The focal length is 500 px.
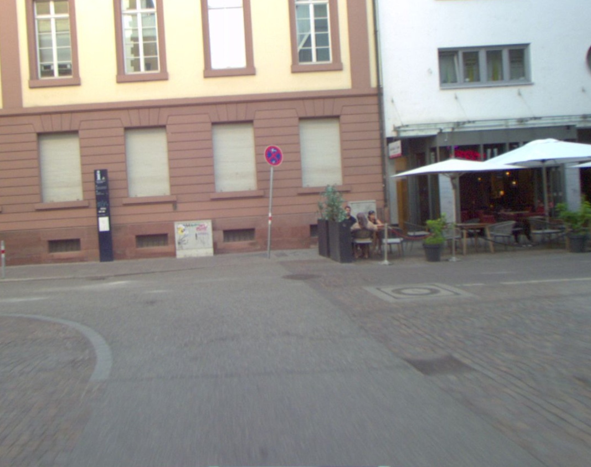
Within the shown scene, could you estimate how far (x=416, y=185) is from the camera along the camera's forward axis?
17925 millimetres

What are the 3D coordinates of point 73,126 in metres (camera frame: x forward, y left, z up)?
(14.43, 6.91, 3.29)

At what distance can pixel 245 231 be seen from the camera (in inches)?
612

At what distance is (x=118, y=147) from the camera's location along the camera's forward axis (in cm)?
1473

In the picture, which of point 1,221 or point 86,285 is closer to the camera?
point 86,285

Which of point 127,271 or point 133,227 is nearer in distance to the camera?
point 127,271

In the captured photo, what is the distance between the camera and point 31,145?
14203mm

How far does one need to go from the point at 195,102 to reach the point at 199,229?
153 inches

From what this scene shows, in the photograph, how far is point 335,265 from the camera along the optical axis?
12.8 m

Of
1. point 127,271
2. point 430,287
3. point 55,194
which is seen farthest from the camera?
point 55,194

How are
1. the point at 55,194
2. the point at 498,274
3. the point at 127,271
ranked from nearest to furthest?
the point at 498,274, the point at 127,271, the point at 55,194

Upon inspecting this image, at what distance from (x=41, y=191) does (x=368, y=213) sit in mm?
10056

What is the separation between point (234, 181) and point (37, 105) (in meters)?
6.52

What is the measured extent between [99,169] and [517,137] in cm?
1310

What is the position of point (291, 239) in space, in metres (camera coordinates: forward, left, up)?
(15.86, 0.34, -0.15)

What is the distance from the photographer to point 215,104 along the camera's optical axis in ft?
49.6

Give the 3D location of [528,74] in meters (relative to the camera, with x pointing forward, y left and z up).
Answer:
(17.22, -7.06, 5.04)

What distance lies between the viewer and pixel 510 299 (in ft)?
27.0

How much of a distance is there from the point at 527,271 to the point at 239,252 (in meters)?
7.90

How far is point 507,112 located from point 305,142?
6366 millimetres

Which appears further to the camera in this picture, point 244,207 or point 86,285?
point 244,207

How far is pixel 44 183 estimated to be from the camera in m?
14.6

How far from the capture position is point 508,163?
47.2ft
